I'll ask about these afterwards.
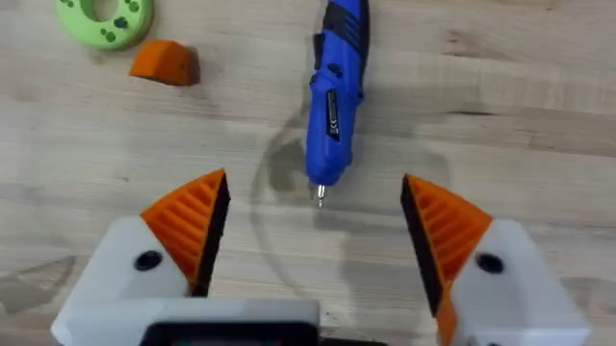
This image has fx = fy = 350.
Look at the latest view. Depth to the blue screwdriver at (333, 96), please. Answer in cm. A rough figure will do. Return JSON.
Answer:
{"value_cm": 34}
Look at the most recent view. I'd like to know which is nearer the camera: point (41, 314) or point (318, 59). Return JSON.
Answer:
{"value": "point (318, 59)"}
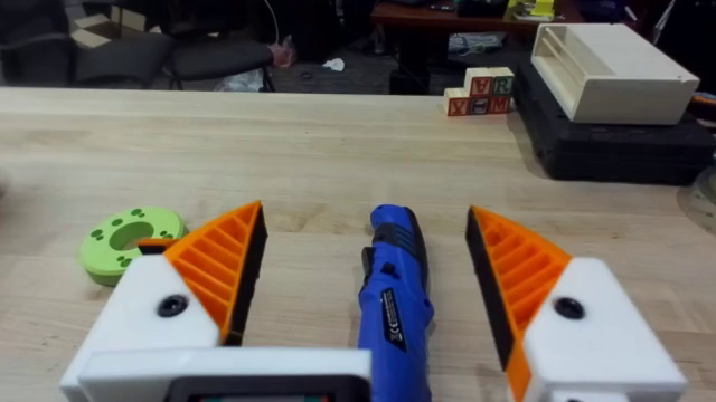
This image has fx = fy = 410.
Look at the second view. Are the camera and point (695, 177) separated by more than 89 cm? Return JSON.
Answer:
{"value": false}
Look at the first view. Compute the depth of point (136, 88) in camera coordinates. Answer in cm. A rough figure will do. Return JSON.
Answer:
{"value_cm": 38}
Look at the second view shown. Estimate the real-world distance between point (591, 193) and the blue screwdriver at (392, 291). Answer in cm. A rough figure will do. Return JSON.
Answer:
{"value_cm": 28}
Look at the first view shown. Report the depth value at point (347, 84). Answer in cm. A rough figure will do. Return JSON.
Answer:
{"value_cm": 34}
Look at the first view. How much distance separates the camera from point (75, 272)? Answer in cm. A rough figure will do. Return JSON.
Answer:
{"value_cm": 41}
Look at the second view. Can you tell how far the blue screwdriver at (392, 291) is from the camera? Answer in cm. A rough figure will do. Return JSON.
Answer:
{"value_cm": 30}
